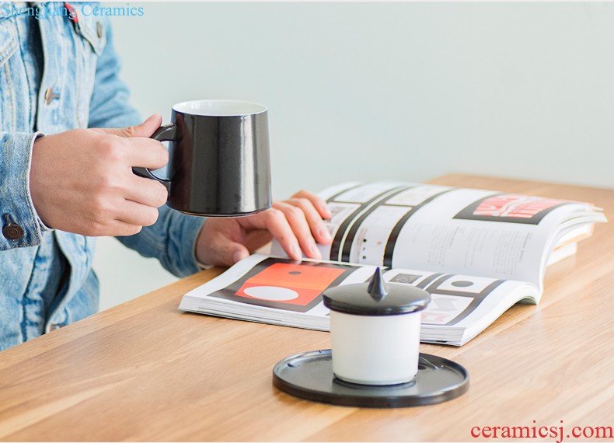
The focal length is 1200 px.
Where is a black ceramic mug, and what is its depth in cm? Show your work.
Pixel: (217, 158)
Endpoints: (209, 100), (225, 215)
Apparent span = √((225 - 209)² + (215 - 100)²) = 116 px
Physical span ≈ 9.1 cm
Distance = focal length · physical span / apparent span = 1200 · 9.1 / 116 = 94.1 cm
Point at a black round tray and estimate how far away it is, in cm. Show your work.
Pixel: (341, 392)
Endpoints: (273, 378), (467, 386)
Apparent span = √((467 - 273)² + (386 - 378)²) = 194 px
Physical span ≈ 13.7 cm
Distance = focal length · physical span / apparent span = 1200 · 13.7 / 194 = 84.7 cm
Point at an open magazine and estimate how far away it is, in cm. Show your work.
Pixel: (415, 253)
Endpoints: (182, 300), (605, 219)
Apparent span = √((605 - 182)² + (300 - 219)²) = 431 px
Physical span ≈ 38.9 cm
Distance = focal length · physical span / apparent span = 1200 · 38.9 / 431 = 108.3 cm
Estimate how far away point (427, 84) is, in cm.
154.7
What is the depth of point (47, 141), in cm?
94.6
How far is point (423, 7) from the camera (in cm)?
151.5
